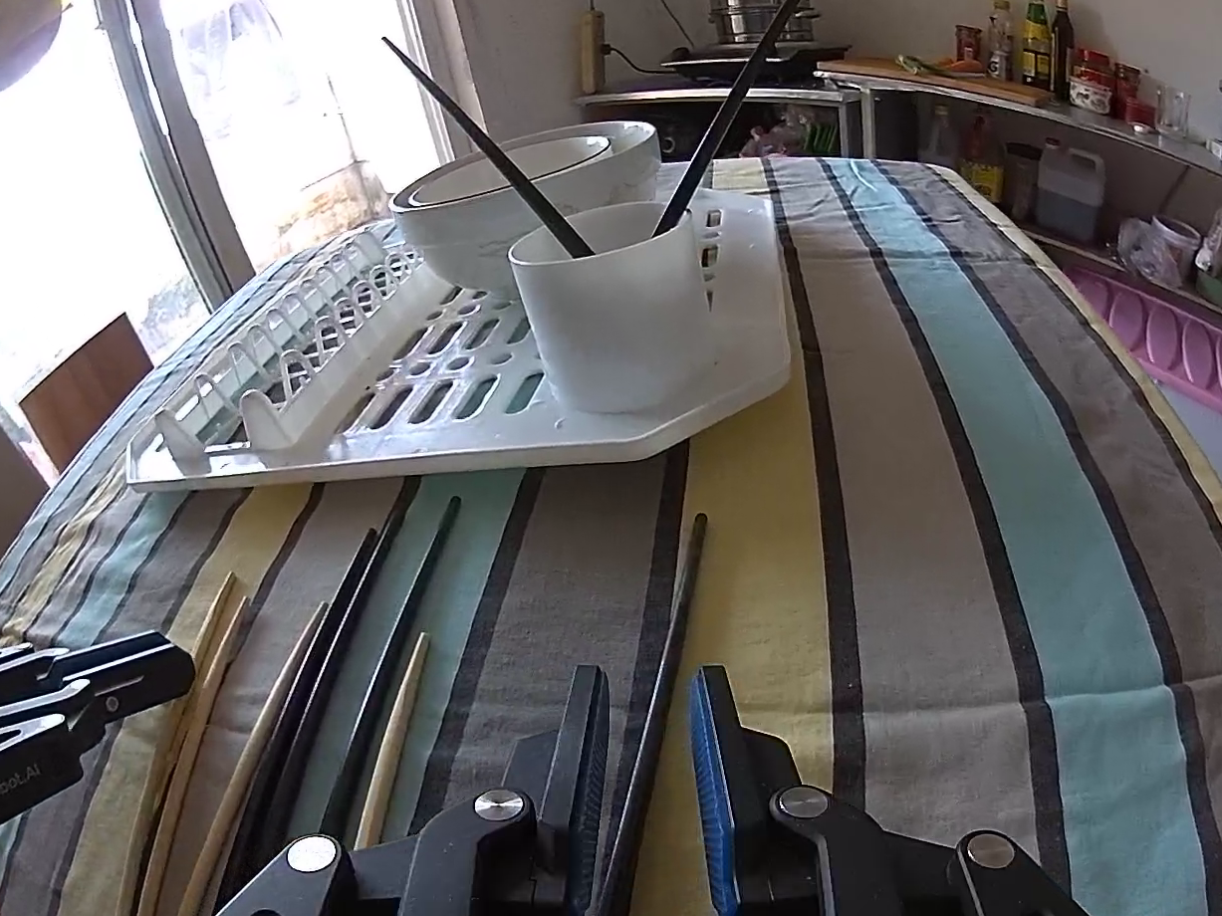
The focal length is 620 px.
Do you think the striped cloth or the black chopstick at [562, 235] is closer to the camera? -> The striped cloth.
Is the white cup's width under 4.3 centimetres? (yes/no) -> No.
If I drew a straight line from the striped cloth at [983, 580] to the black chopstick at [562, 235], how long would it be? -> 19.6 centimetres.
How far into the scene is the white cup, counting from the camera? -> 19.8 centimetres.
